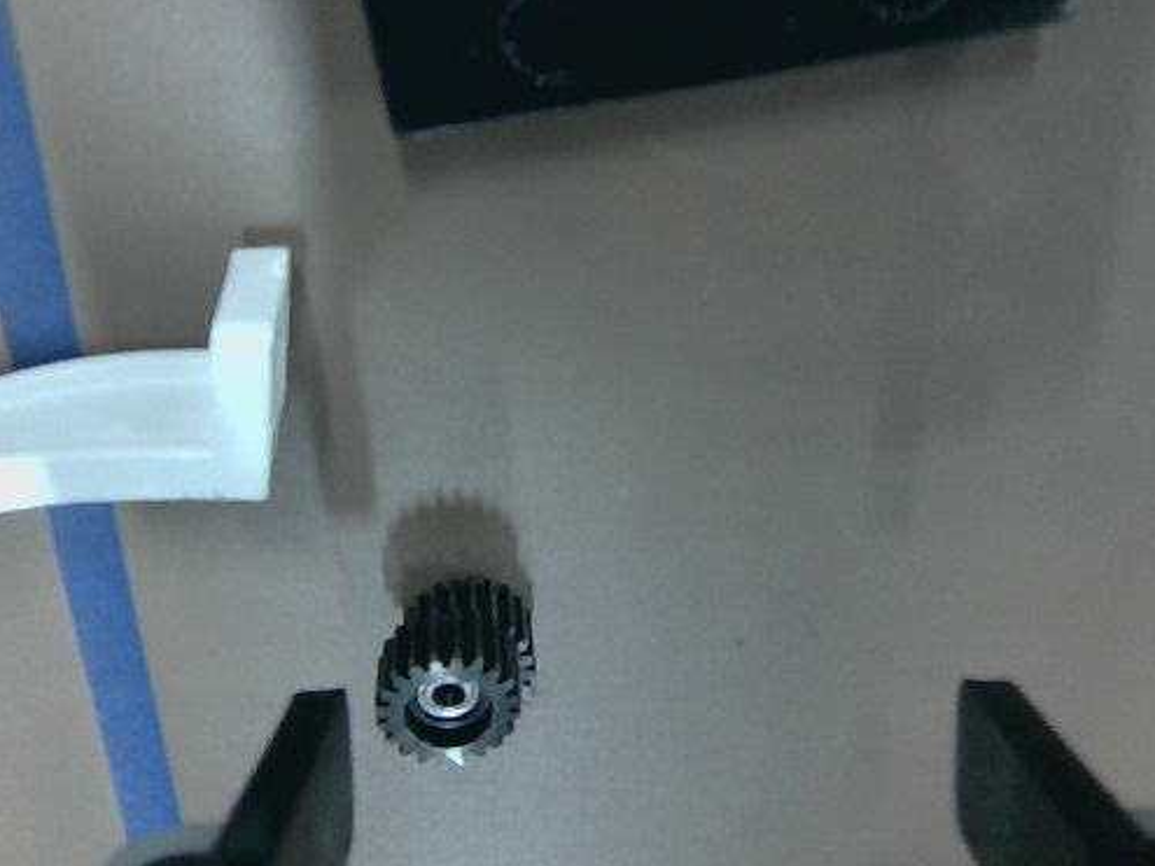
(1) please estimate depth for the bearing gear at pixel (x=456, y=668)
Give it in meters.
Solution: About 0.166 m
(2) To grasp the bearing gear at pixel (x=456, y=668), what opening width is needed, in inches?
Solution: About 1.0 in
